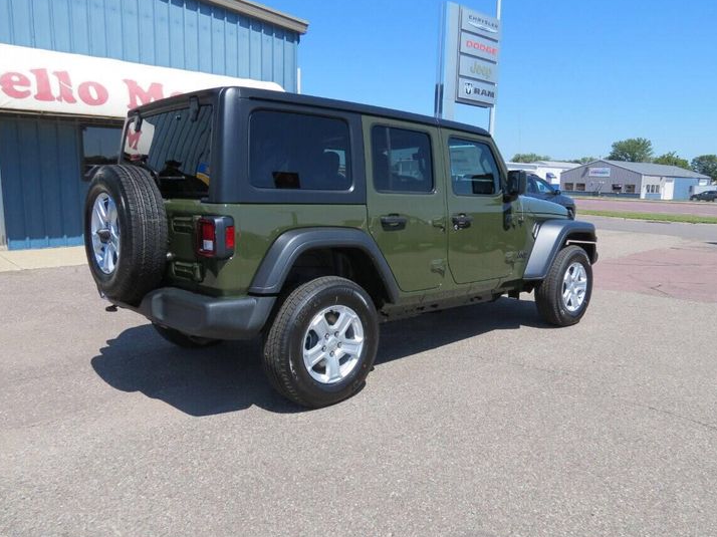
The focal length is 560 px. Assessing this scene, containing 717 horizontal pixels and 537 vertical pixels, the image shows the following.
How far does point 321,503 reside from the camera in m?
2.58

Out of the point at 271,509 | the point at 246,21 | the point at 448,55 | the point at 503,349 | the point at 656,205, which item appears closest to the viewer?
the point at 271,509

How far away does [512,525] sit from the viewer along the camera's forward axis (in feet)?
7.95

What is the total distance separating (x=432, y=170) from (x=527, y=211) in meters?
1.43

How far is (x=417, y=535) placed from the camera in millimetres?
2353

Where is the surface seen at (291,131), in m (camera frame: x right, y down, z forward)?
(-0.42, -0.87, 3.58)

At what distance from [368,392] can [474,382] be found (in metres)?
0.81

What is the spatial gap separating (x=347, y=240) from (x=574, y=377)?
2.07 m

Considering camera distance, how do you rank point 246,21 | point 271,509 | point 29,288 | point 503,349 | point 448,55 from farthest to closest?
point 448,55 → point 246,21 → point 29,288 → point 503,349 → point 271,509

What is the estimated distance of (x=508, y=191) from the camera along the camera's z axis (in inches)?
200

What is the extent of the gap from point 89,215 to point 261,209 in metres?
1.39

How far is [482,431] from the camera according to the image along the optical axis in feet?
10.9

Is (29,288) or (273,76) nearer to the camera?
(29,288)

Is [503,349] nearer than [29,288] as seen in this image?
Yes

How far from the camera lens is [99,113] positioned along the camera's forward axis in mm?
9397

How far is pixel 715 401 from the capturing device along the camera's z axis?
12.5ft

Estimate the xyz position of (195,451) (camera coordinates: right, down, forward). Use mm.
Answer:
(-885, 991, 3059)

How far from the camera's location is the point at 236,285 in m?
3.29

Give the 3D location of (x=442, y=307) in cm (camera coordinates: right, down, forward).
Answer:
(70, 32, 468)

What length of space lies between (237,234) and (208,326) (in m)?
0.55

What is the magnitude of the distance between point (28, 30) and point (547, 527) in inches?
428

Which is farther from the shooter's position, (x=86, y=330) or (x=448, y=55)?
(x=448, y=55)

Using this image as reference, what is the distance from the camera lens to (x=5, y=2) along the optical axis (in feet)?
30.5
